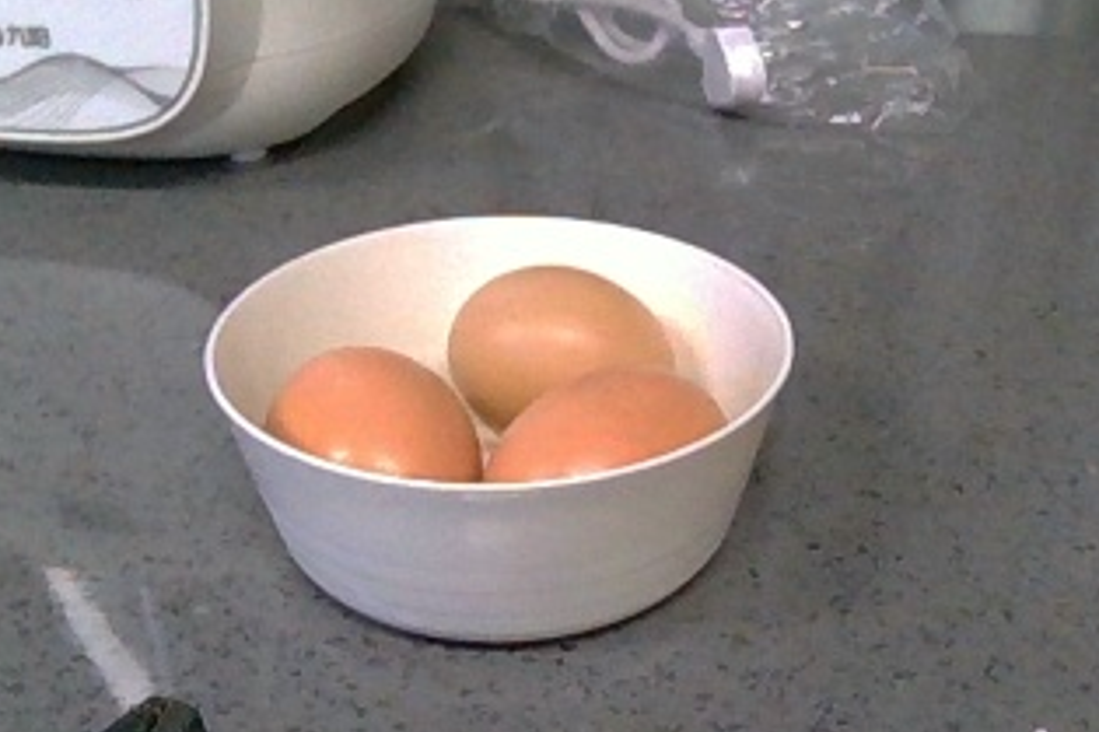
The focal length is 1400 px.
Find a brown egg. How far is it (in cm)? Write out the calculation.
Location: (369, 411)
Opposite edges: (285, 387), (475, 434)
Span in pixels = sqrt((475 - 285)**2 + (434 - 387)**2) = 196 px
Physical span ~ 3.9 cm
Distance = focal length * physical span / span in pixels = 1400 * 3.9 / 196 = 27.9 cm
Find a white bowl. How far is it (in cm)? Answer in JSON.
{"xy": [453, 562], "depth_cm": 25.0}
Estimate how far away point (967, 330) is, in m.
0.399
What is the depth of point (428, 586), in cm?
25.6
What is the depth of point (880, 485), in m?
0.327
